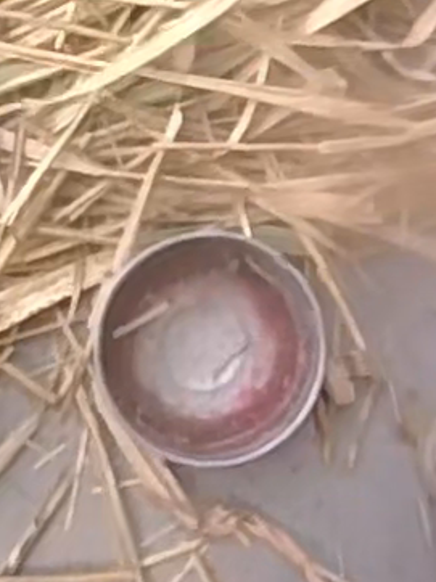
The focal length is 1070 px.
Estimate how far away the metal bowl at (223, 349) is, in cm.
79.3
